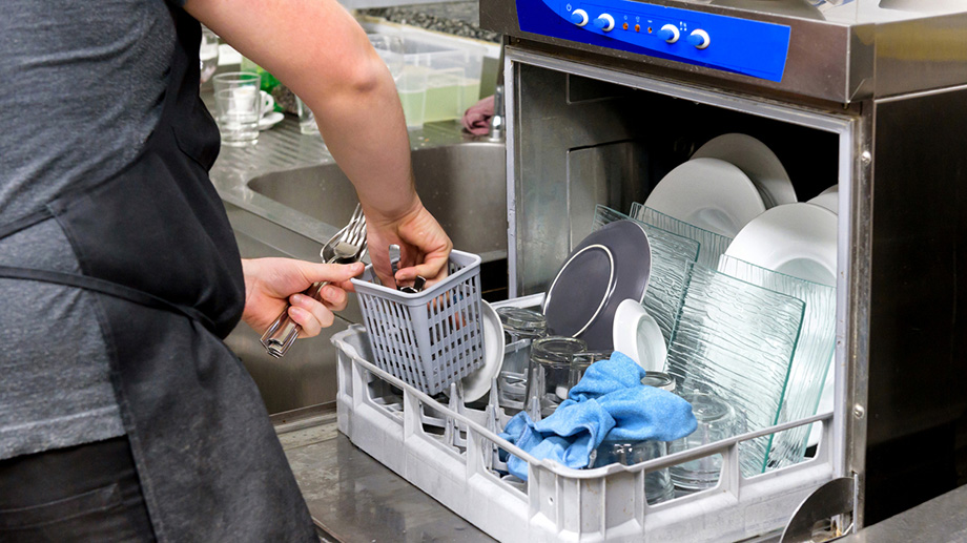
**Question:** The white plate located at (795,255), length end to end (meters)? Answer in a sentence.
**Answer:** At its longest, the white plate located at (795,255) measures roughly 0.28 m.

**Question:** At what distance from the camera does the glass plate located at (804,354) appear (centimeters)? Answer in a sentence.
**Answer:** Along the camera's viewing axis, the glass plate located at (804,354) is 179 cm out.

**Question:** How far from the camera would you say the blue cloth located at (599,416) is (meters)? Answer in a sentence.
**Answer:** The distance from the camera to the blue cloth located at (599,416) is 1.62 m.

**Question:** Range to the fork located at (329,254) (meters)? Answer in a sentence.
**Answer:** The range from the camera to the fork located at (329,254) is 1.97 m.

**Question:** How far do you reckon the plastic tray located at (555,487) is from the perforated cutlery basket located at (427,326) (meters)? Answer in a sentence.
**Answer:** The distance separating the plastic tray located at (555,487) and the perforated cutlery basket located at (427,326) is roughly 0.27 m.

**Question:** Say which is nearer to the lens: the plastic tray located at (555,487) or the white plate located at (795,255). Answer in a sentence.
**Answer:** Comparing how far the plastic tray located at (555,487) and the white plate located at (795,255) are from the camera, the nearer is the plastic tray.

